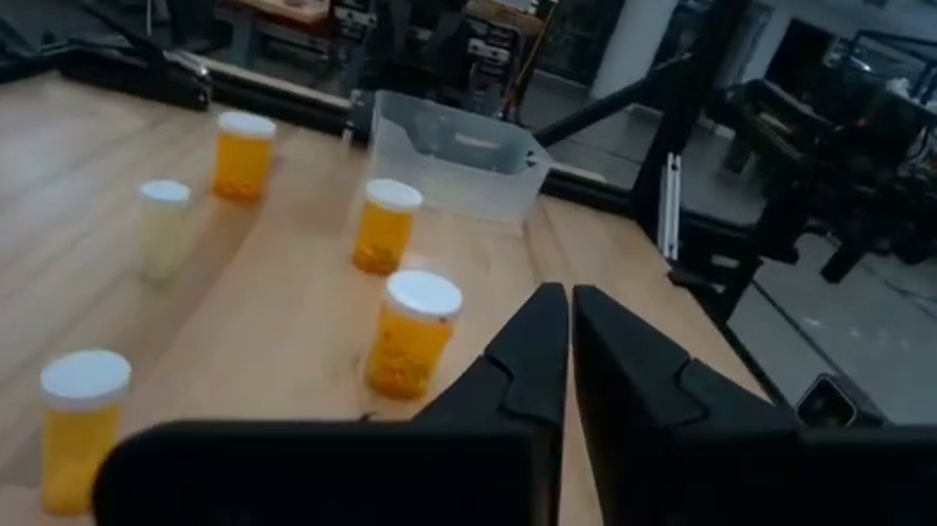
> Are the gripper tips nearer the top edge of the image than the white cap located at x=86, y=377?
yes
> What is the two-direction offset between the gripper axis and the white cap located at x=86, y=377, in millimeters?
left: 169 mm, down: 70 mm
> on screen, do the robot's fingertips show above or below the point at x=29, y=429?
above
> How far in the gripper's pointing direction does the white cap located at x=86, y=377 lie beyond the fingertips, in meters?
about 0.076 m
